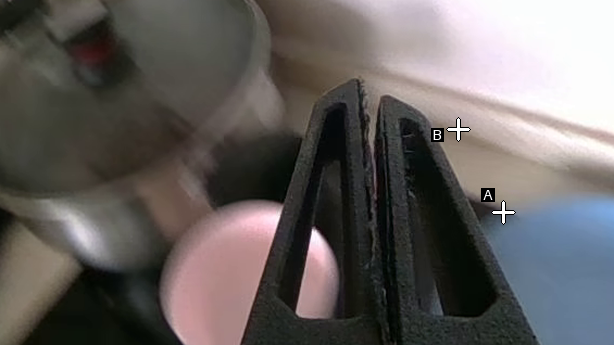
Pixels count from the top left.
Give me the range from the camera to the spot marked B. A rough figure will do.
Maybe 58 centimeters.
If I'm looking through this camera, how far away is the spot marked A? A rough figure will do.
52 centimeters, roughly.
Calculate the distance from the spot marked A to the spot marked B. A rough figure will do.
9 centimeters or so.
